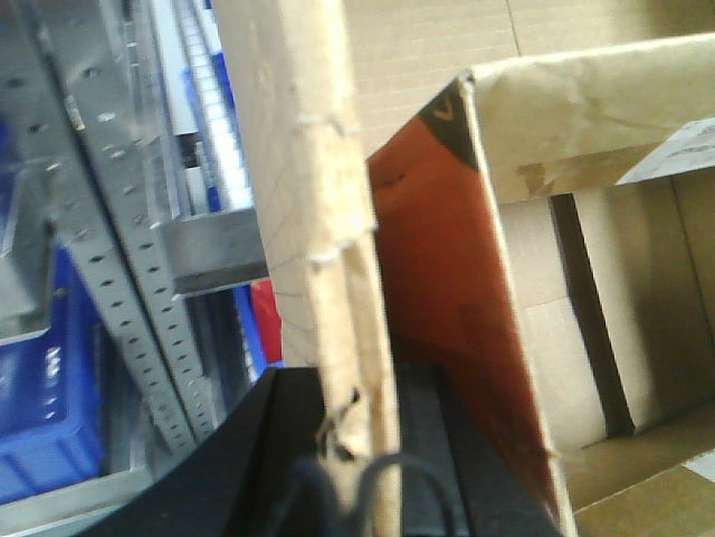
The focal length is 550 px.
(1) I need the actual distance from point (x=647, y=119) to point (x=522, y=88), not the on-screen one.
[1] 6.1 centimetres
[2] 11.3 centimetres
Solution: 1
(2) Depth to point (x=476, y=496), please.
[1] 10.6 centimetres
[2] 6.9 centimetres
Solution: 2
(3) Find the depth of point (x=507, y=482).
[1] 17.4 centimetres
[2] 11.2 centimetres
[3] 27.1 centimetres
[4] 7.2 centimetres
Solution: 4
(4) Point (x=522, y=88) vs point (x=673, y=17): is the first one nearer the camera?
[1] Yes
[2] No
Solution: 1
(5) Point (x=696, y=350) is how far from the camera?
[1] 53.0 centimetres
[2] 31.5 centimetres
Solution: 2
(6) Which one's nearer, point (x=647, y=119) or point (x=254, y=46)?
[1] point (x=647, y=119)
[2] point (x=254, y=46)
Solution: 2
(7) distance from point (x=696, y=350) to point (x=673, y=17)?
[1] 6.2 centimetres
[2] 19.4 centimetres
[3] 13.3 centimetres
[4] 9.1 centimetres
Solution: 2
